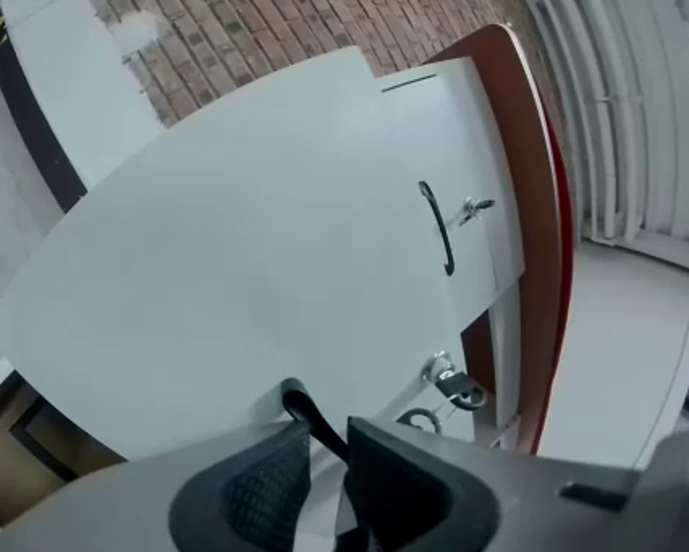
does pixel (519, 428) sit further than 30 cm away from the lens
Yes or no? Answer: Yes
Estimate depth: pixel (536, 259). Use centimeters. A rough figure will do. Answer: Its depth is about 34 cm.
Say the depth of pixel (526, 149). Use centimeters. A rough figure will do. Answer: Somewhere near 26 cm.
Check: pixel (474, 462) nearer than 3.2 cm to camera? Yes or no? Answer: No
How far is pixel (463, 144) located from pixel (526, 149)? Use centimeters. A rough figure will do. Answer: They're about 9 cm apart.
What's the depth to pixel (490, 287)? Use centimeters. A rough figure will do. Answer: 34 cm.
